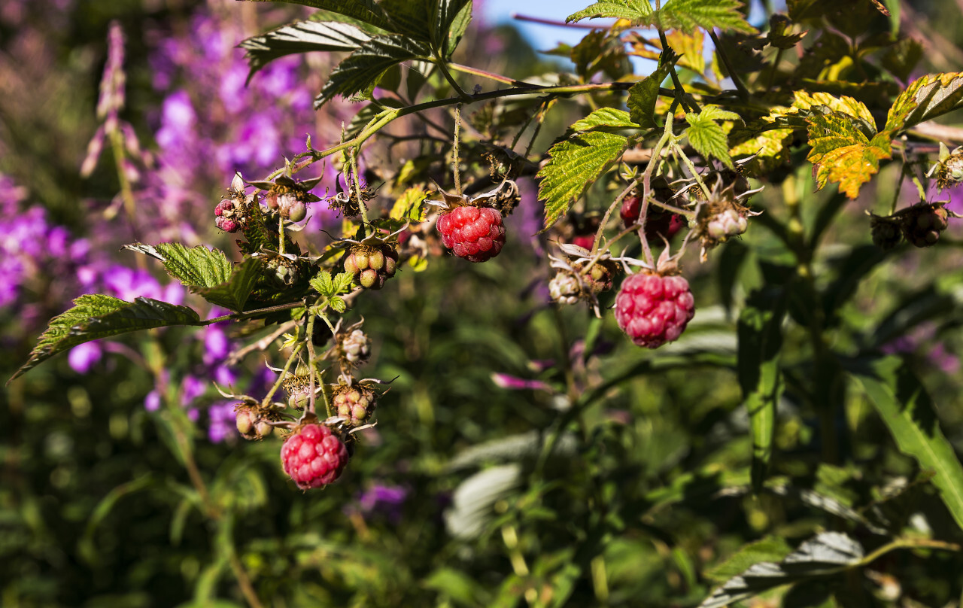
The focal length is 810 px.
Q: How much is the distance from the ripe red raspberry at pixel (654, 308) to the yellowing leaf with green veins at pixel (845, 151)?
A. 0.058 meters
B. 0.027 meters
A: A
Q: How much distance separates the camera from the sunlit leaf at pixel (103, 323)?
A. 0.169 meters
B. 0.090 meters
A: A
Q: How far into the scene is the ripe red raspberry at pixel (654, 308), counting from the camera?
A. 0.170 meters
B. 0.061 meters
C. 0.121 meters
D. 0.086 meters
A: A
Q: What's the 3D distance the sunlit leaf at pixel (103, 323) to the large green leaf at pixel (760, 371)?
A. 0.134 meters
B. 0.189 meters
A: B
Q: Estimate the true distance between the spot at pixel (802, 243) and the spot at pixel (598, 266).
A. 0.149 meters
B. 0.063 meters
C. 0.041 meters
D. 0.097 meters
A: A
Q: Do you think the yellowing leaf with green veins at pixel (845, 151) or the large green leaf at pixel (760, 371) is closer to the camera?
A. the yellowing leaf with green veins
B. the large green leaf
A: A
